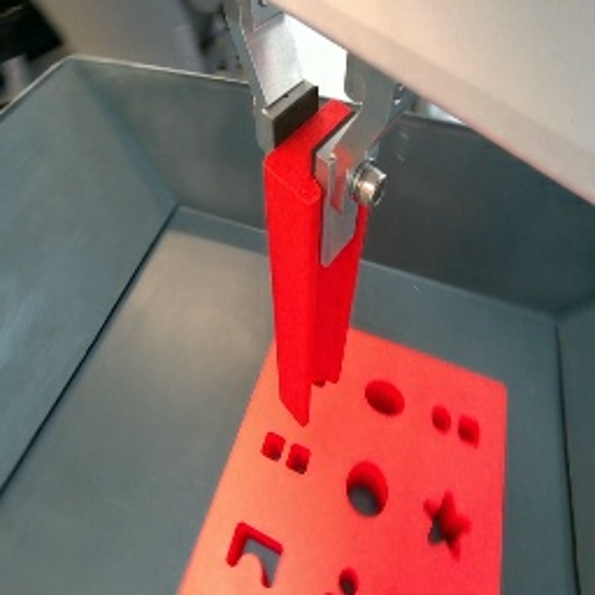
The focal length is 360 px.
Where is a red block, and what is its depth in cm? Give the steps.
Pixel: (417, 435)
Edge pixels: (228, 462), (503, 462)
Span in pixels = 503 − 228 = 275 px
Real span ≈ 24.0 cm
Depth = focal length × real span / span in pixels = 360 × 24.0 / 275 = 31.4 cm
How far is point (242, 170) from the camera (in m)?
0.499
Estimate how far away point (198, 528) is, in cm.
34.7
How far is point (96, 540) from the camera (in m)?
0.346
